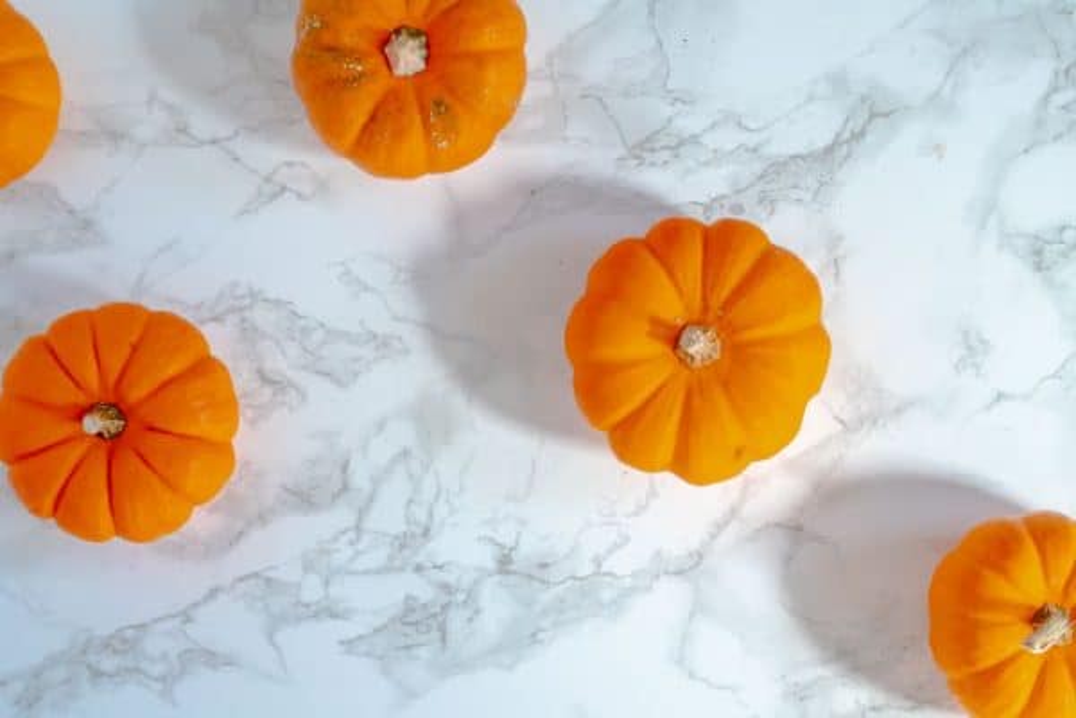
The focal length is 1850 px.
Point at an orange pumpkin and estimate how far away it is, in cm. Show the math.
Pixel: (698, 347)
Endpoints: (617, 455), (773, 246)
Size in the image = √((773 - 617)² + (455 - 246)²) = 261 px
Real size ≈ 7.7 cm
Depth = focal length × real size / size in the image = 1850 × 7.7 / 261 = 54.6 cm
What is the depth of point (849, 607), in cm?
59.5
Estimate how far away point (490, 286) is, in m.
0.595
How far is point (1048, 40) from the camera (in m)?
0.596
